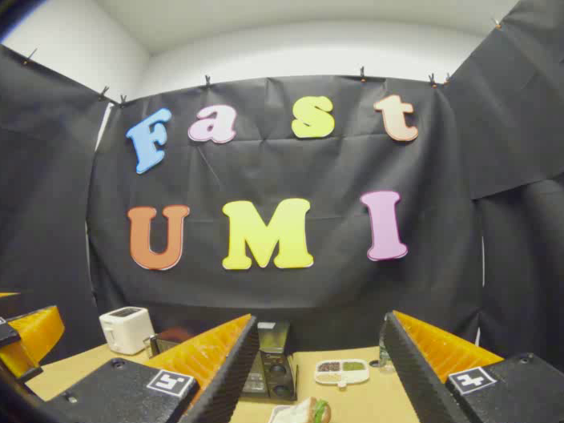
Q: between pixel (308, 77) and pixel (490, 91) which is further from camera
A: pixel (308, 77)
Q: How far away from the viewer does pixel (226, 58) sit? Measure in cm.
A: approximately 153.5 cm
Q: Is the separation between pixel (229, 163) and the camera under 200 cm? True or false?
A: true
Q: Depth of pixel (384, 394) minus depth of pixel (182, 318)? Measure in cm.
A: approximately -48.4 cm
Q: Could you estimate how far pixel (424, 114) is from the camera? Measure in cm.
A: approximately 101.5 cm
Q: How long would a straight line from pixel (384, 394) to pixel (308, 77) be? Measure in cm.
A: approximately 150.1 cm
